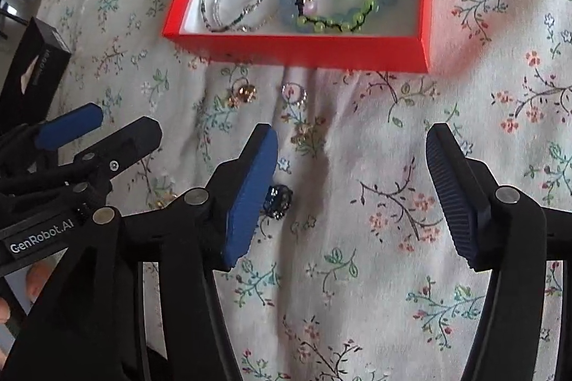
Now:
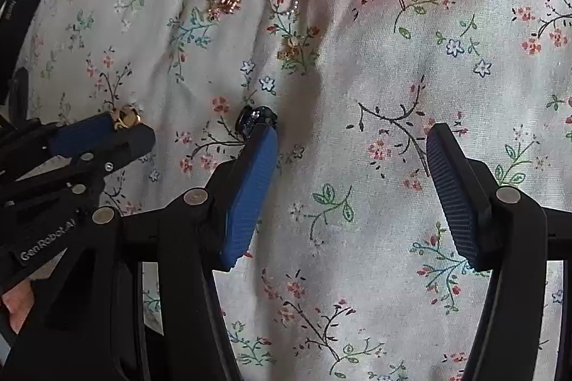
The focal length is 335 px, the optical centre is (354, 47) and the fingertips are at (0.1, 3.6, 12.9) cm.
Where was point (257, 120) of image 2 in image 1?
[276, 196]
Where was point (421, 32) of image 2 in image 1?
[411, 121]
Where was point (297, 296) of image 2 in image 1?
[312, 337]
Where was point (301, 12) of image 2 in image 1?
[309, 103]
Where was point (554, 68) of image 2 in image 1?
[530, 142]
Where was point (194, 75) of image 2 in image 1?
[219, 155]
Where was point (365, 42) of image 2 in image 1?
[364, 130]
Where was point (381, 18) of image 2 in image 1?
[377, 109]
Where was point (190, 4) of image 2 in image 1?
[212, 92]
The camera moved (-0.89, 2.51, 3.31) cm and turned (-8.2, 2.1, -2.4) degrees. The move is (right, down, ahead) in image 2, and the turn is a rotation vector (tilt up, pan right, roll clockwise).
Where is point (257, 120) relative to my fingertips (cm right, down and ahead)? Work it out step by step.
Same point in image 1: (276, 196)
Lens distortion: too large to triangulate
Estimated depth ~ 17.0 cm
Right of the camera ~ -5.1 cm
Down from the camera ~ 3.9 cm
From the fingertips = (right, down, depth) - fingertips = (-5.1, 3.9, 17.0) - (0.1, 3.6, 12.9) = (-5.2, 0.3, 4.1) cm
If I closed now, would that point be between the fingertips? no
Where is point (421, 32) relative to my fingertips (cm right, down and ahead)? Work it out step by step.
Same point in image 1: (411, 121)
Lens distortion: small
With the camera's turn undone = (411, 121) rotated by (8.2, -2.1, 2.4) degrees = (395, 74)
Parallax in y = 74 - 32 = 42 px
Pixels from centre = 74 - 47 = 27 px
Depth = (focal length * move down - pixels from centre * move ahead) / parallax = (335 * 2.51 - 27 * 3.31) / 42 = (840.85 - 89.37) / 42 = 751.48 / 42 = 17.9 cm
Right of the camera = (x - centre x) * depth / focal length = (421 - 354) * 17.9 / 335 = 3.6 cm
Down from the camera = (y - centre y) * depth / focal length = (32 - 47) * 17.9 / 335 = -0.8 cm
From the fingertips = (right, down, depth) - fingertips = (3.6, -0.8, 17.9) - (0.1, 3.6, 12.9) = (3.5, -4.4, 5.0) cm
If I closed now, would that point be between the fingertips? no
